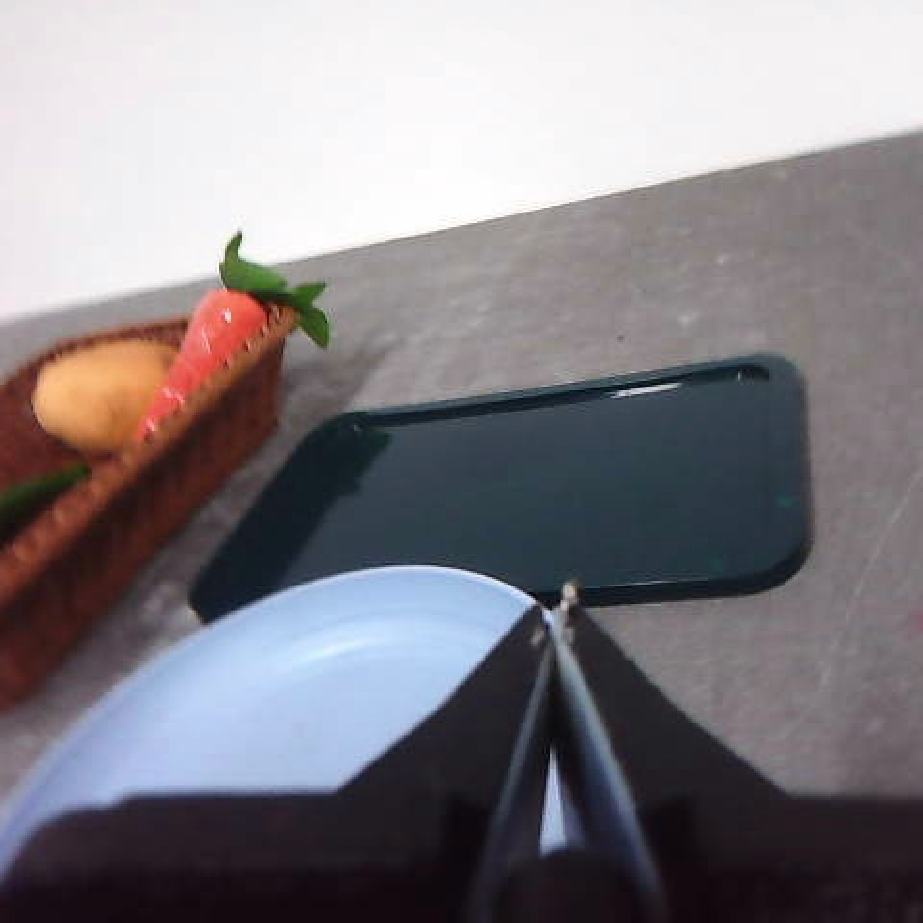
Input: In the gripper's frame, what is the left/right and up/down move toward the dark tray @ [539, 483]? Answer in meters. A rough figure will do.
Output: left: 0.01 m / down: 0.08 m
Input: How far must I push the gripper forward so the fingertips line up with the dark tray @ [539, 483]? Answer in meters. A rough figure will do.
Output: 0.25 m
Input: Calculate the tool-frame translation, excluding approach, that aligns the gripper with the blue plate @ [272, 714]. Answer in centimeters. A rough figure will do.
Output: left: 10 cm / down: 12 cm
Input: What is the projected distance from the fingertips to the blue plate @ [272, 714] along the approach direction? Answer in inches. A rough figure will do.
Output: 6 in
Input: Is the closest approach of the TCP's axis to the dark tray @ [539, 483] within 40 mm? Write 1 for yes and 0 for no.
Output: 0
